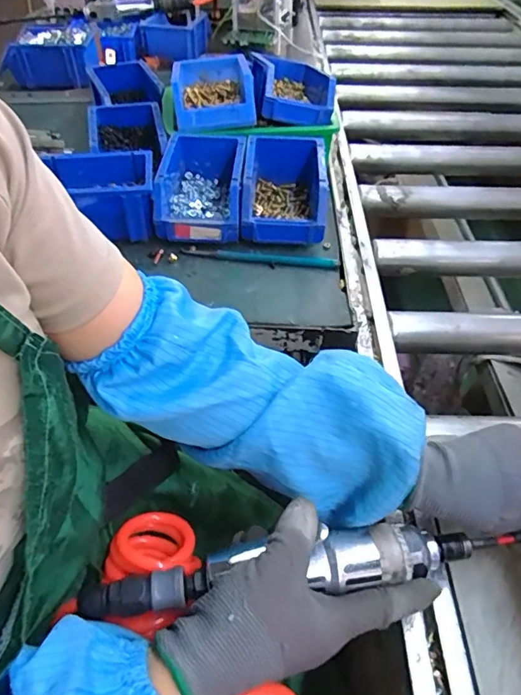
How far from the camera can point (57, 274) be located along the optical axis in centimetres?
26.0

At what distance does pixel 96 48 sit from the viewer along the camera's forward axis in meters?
0.975

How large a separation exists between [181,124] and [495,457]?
56.3cm

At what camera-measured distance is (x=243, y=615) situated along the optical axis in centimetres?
26.1

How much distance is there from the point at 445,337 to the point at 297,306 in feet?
0.605

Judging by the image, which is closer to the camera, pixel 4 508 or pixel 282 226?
pixel 4 508

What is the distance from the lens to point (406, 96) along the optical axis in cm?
111.2

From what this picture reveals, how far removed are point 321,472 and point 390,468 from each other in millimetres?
47

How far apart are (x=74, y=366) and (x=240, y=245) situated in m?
0.321

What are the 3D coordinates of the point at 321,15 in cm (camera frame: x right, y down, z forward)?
(19.7, -107.4, 157.3)

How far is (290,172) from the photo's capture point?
68.5 centimetres

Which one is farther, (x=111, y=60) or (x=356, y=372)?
(x=111, y=60)

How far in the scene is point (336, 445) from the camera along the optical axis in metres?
0.320

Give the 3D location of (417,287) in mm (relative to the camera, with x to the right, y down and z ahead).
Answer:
(327, -125, 1006)

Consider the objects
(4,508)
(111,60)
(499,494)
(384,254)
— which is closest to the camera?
(4,508)

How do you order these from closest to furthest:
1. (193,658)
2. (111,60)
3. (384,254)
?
(193,658)
(384,254)
(111,60)

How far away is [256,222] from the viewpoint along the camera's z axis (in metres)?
0.567

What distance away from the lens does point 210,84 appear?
73.2 cm

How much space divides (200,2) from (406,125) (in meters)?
0.667

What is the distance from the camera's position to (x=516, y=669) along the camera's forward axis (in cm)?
31.2

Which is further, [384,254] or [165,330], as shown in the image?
[384,254]

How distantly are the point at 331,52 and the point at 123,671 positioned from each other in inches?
56.87

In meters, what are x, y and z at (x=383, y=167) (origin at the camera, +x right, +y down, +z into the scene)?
(0.227, -0.331, 0.895)
